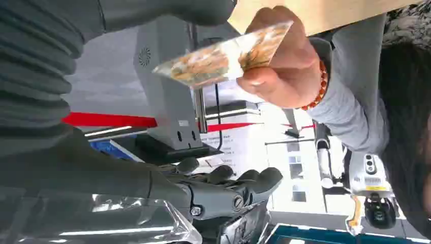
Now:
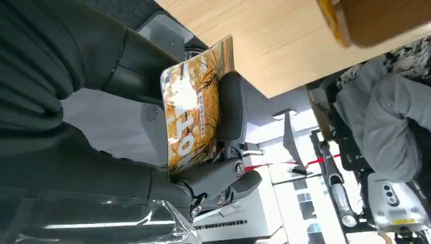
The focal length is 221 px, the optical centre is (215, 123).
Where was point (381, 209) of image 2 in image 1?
[358, 175]
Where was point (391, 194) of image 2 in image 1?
[371, 164]
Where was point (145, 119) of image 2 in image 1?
[138, 63]
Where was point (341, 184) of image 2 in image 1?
[327, 149]
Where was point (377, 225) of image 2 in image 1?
[351, 190]
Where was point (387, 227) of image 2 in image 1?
[359, 192]
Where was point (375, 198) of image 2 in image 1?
[356, 165]
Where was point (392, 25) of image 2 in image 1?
out of view
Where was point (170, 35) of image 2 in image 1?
out of view
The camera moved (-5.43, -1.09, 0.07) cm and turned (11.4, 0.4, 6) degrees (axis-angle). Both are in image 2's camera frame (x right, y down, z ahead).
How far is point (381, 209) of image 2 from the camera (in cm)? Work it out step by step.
Match in image 1: (358, 175)
Lens distortion: small
Without the rotation = (358, 175) rotated by (-11.4, -0.4, -6) degrees = (372, 207)
Shift in x = 372 − 381 = -9 px, too small to triangulate
Depth by eye ≈ 141.5 cm
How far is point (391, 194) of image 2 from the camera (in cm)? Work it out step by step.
Match in image 1: (371, 164)
Lens distortion: small
Without the rotation = (371, 164) rotated by (-11.4, -0.4, -6) degrees = (383, 194)
Shift in x = 383 − 391 = -8 px, too small to triangulate
Depth by eye ≈ 139.3 cm
